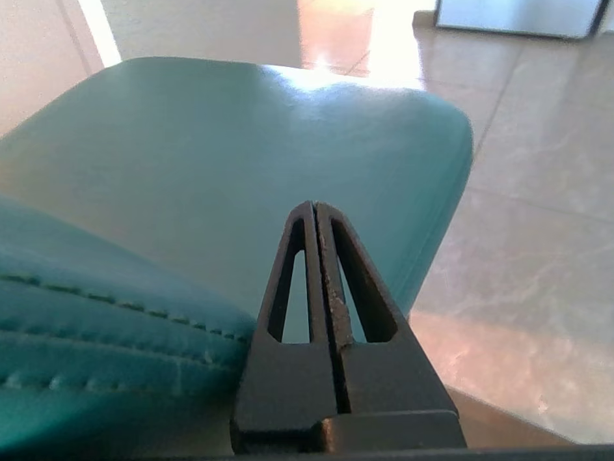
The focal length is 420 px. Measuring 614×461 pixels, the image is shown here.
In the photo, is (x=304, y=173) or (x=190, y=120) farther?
(x=190, y=120)

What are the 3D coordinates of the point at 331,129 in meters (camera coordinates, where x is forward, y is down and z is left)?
(0.314, -0.076, -0.018)

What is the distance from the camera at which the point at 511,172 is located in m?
1.261

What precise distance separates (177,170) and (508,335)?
833mm

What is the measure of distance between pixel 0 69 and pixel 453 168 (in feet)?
5.680

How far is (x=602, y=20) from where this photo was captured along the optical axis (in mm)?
1764

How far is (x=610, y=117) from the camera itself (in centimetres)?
143.9

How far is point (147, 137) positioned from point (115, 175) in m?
0.049

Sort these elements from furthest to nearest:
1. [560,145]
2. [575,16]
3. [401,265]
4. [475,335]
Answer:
[575,16], [560,145], [475,335], [401,265]

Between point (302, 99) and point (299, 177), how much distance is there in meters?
0.110

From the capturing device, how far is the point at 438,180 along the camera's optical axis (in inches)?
11.27

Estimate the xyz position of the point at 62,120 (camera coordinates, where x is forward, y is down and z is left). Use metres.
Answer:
(0.366, -0.101, 0.224)

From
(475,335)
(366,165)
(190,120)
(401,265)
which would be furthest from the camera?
(475,335)

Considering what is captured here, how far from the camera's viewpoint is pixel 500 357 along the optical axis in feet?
2.801

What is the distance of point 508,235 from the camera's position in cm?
108.6

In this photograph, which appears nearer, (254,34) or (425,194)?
(425,194)

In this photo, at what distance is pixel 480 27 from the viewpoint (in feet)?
6.448

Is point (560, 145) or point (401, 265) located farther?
point (560, 145)

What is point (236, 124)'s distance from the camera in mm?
325

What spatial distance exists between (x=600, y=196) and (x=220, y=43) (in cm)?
106.9

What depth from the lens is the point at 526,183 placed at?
4.017 feet

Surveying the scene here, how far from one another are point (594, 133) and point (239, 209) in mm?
1514

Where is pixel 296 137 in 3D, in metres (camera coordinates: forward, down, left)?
(0.306, -0.068, 0.007)
